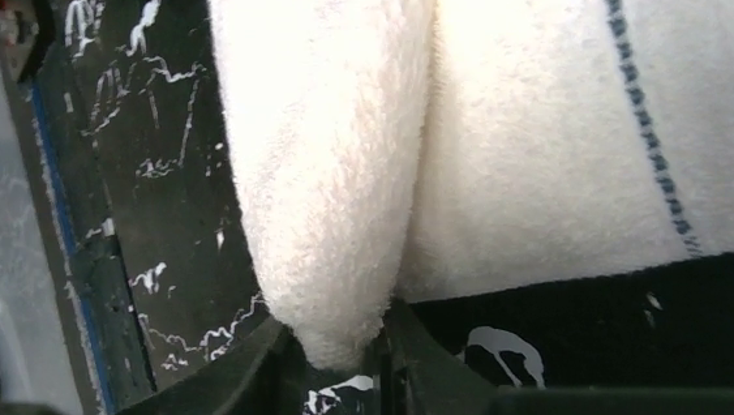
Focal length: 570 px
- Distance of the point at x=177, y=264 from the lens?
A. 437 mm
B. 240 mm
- B
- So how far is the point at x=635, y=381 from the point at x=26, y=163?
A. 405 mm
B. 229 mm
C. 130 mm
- A
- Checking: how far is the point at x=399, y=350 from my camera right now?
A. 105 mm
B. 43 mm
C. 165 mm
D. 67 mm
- A
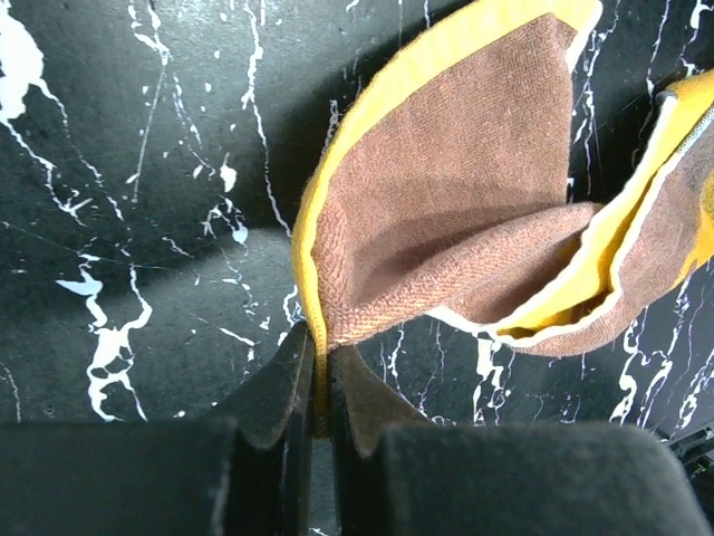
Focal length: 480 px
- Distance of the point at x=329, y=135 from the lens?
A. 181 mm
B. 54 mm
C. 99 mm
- A
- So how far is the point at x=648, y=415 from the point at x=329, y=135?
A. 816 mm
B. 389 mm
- B
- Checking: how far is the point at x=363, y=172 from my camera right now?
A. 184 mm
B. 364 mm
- A
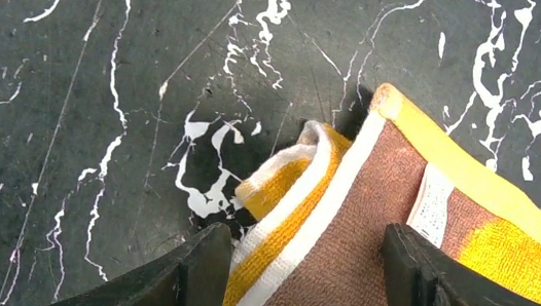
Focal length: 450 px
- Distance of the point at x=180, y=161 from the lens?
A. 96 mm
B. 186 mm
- B
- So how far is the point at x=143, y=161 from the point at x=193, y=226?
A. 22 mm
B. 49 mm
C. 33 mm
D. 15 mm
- C
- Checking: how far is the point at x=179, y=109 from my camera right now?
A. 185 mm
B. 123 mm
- A
